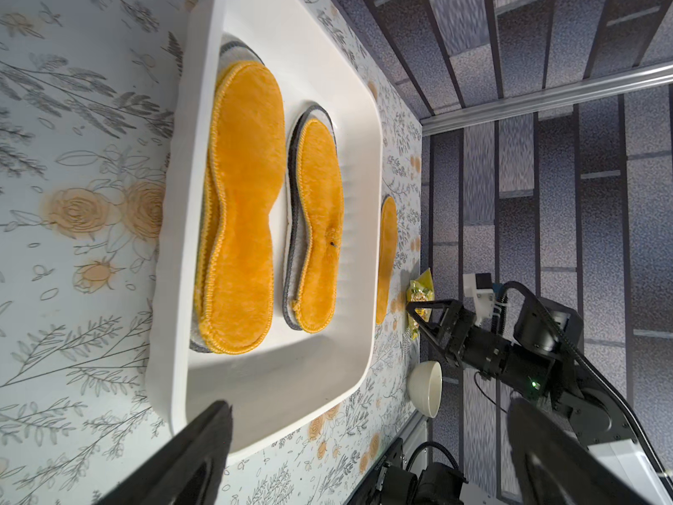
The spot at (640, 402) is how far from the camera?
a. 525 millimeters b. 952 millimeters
a. 525 millimeters

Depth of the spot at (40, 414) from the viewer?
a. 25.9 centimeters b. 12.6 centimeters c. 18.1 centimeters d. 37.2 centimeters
c. 18.1 centimeters

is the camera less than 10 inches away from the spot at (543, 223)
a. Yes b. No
b. No

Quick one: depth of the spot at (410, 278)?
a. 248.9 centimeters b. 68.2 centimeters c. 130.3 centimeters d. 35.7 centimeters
b. 68.2 centimeters

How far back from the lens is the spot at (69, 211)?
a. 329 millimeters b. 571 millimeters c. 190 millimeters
c. 190 millimeters

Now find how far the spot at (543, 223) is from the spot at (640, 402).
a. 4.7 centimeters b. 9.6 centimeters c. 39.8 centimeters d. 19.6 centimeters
c. 39.8 centimeters

